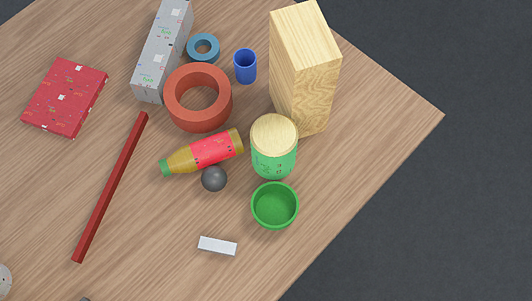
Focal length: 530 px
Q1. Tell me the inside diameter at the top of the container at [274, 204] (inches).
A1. 2.7 inches.

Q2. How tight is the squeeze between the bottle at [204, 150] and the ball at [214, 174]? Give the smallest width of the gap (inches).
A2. 0.2 inches.

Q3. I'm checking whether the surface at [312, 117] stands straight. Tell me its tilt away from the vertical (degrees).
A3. 0°.

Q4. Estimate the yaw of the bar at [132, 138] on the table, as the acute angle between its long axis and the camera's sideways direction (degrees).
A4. 72°.

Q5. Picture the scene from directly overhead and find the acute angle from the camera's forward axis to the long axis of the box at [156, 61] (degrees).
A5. 14°.

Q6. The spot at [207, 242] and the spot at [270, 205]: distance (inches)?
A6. 4.7 inches.

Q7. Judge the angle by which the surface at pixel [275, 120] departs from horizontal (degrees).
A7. 0°.

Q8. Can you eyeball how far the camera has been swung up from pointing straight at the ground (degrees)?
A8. 23°.

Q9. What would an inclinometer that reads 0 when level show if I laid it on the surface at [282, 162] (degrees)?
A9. 90°.

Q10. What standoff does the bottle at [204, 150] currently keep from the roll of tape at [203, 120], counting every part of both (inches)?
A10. 0.8 inches.

